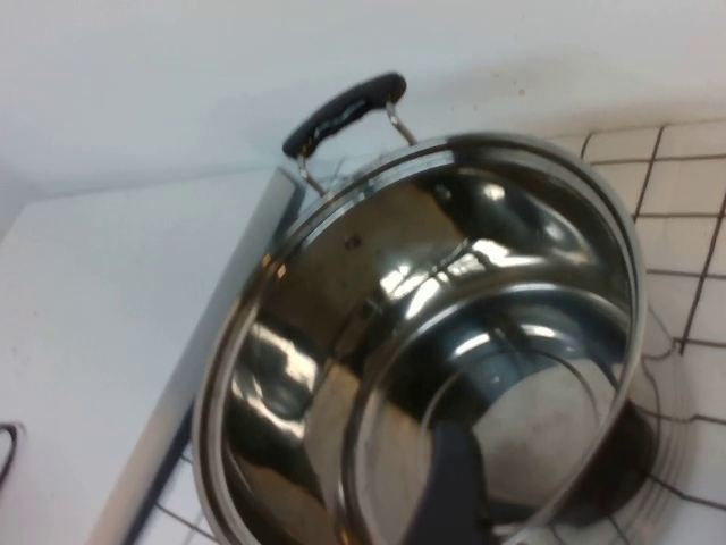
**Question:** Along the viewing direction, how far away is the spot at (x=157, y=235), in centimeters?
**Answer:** That's 79.7 centimeters.

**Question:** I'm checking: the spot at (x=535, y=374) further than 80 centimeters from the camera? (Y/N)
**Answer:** N

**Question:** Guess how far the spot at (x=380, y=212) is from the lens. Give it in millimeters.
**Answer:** Close to 409 millimeters.

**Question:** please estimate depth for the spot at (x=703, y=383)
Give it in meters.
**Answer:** Roughly 0.353 meters.

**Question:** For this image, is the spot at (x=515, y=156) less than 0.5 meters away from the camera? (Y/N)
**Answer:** Y

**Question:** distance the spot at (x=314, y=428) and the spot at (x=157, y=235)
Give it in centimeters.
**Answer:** Best guess: 45.5 centimeters.

